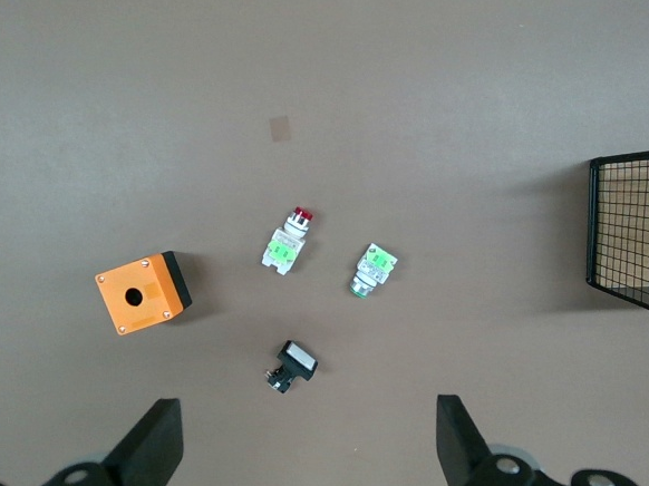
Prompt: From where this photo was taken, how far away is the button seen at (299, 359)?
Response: The button seen at (299, 359) appears at a camera distance of 547 millimeters.

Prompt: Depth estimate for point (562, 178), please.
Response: Seen from the camera, point (562, 178) lies at a depth of 519 millimeters.

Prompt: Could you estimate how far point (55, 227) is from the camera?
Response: In camera coordinates, point (55, 227) has a depth of 576 millimeters.

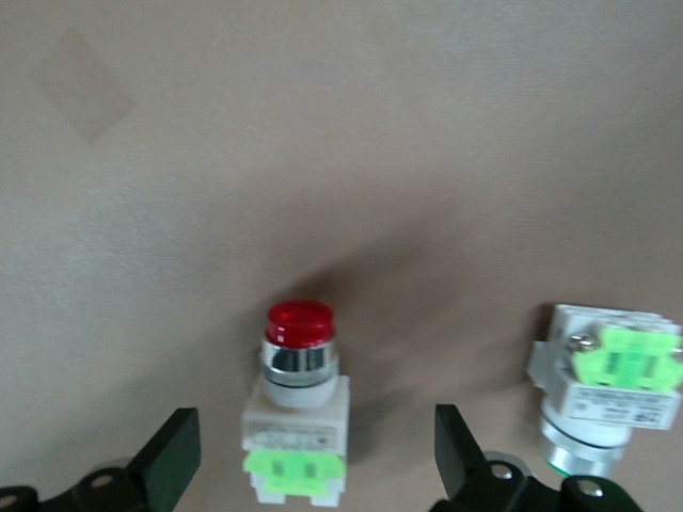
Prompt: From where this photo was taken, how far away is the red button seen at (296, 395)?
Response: The red button seen at (296, 395) appears at a camera distance of 144 millimeters.

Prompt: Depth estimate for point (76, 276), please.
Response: Seen from the camera, point (76, 276) lies at a depth of 159 millimeters.

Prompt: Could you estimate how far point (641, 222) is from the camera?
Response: In camera coordinates, point (641, 222) has a depth of 146 millimeters.

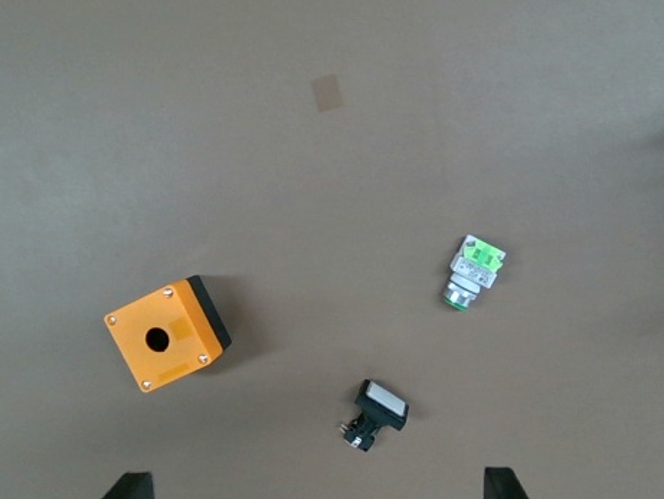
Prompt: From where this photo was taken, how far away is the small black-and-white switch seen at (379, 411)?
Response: The small black-and-white switch seen at (379, 411) appears at a camera distance of 506 millimeters.

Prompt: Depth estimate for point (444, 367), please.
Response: Seen from the camera, point (444, 367) lies at a depth of 529 millimeters.

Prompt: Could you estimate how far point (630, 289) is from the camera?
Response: In camera coordinates, point (630, 289) has a depth of 502 millimeters.

